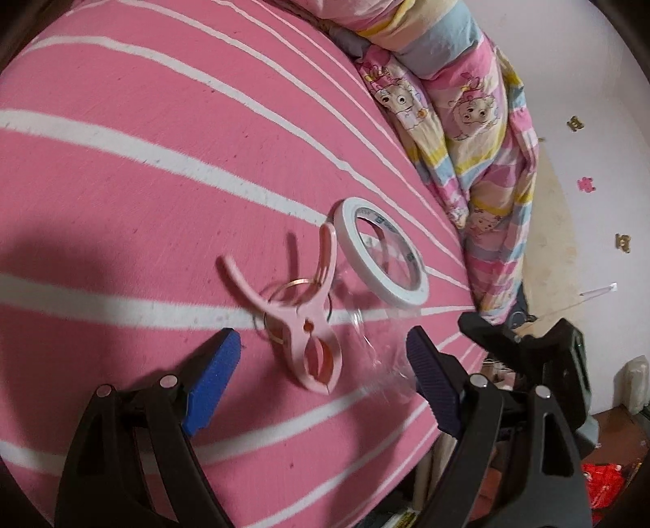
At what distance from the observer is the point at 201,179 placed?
106 millimetres

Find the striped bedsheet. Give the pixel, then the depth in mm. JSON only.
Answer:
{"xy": [142, 183], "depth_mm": 83}

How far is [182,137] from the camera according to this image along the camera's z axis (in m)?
0.099

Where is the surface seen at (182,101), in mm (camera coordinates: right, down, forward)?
(-76, -88, 98)

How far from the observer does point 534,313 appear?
1.239 metres

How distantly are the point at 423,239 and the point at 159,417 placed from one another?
40.1cm

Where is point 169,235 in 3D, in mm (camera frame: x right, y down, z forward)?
(-66, -13, 92)

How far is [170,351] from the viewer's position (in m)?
0.084

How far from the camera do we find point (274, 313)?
0.378ft

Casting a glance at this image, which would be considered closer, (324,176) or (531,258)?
(324,176)

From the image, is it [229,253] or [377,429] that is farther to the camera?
[377,429]

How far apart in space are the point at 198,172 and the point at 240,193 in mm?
27

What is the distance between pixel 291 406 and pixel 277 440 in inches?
0.92

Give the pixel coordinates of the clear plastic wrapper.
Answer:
[374,349]

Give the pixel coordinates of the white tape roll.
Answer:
(384,252)

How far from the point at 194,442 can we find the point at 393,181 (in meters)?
0.343

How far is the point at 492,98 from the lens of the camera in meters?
0.291

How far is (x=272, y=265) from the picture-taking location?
13.6 centimetres

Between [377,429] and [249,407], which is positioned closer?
[249,407]

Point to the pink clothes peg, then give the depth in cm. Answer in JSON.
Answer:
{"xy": [303, 325], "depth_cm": 13.0}

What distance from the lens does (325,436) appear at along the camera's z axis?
14.3cm
